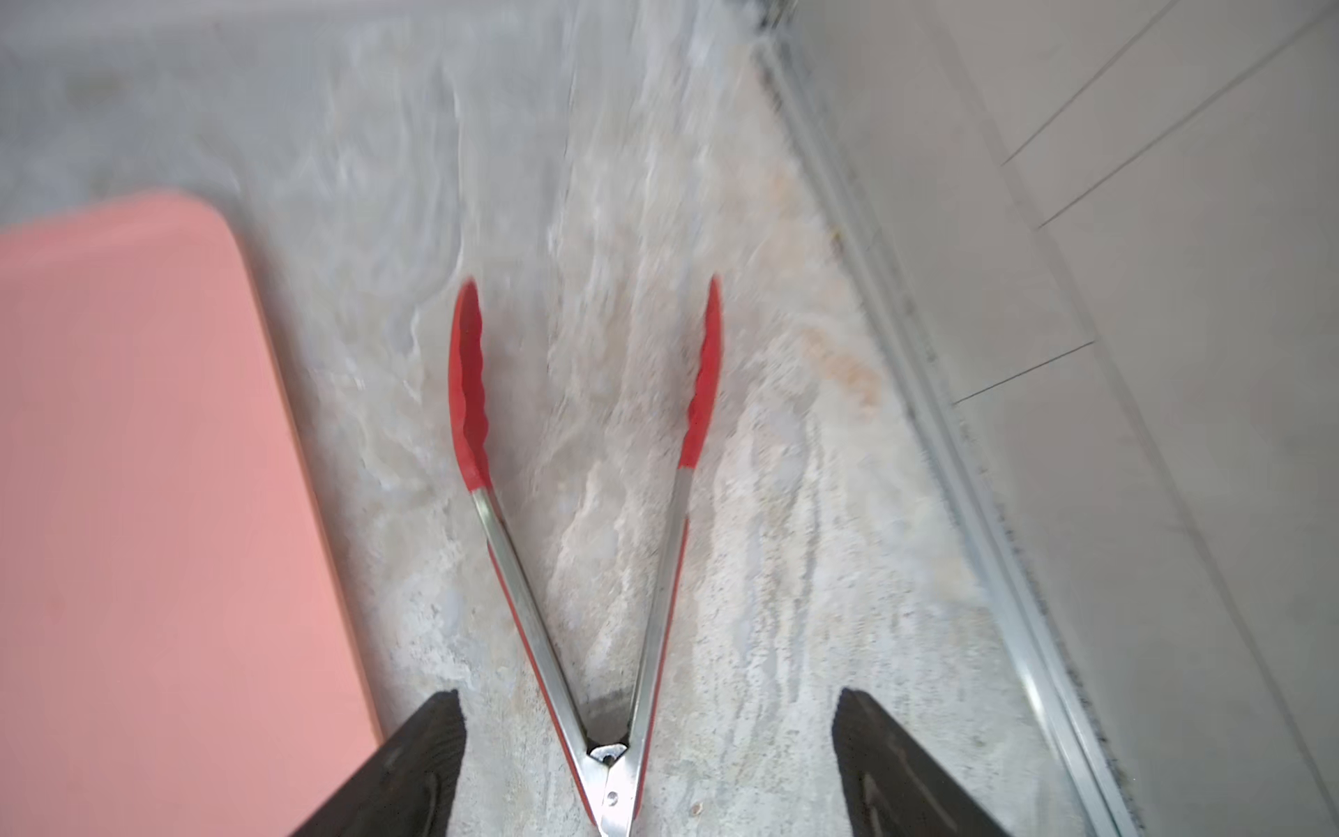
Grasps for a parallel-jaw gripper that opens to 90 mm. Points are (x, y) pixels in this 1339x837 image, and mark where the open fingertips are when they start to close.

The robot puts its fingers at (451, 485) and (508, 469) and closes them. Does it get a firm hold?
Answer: Yes

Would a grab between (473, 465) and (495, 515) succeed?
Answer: No

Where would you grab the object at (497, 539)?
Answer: [[457, 531], [529, 510]]

